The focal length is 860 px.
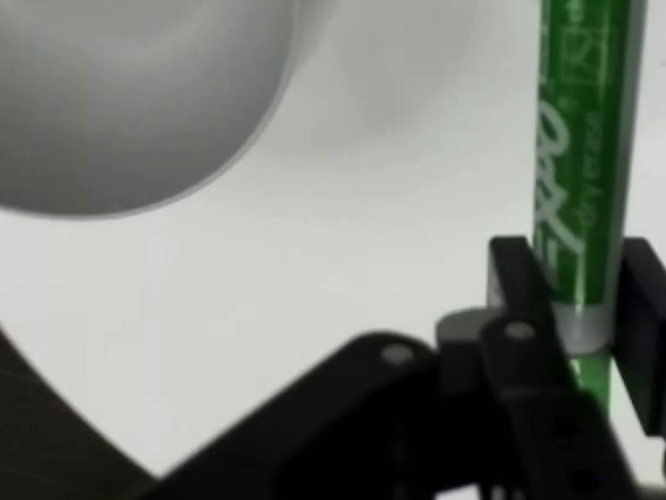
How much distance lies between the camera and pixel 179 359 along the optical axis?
1.386 feet

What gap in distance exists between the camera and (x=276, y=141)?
341 mm

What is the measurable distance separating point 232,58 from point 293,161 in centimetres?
6.2

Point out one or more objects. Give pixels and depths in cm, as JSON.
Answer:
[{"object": "bowl", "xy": [41, 140], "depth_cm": 31.1}]

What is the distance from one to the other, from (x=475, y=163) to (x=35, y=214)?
0.16 m

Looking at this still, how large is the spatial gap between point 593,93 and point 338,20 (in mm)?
189

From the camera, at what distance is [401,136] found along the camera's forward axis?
32.9 cm

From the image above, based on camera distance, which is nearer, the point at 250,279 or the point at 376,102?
the point at 376,102

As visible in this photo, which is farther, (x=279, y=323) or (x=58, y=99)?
(x=279, y=323)

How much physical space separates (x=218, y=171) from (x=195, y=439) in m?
0.23

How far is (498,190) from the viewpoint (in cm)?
33.4

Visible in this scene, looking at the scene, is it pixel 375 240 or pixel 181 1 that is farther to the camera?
pixel 375 240

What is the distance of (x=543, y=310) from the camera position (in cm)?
13.4

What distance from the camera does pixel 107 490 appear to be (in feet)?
5.52

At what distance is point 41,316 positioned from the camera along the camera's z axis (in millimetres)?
424

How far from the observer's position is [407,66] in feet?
1.02

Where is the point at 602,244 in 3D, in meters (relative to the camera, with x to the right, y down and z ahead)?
(0.046, -0.001, 0.142)

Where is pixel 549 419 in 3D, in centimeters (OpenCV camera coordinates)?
(2.5, 1.9, 9.8)
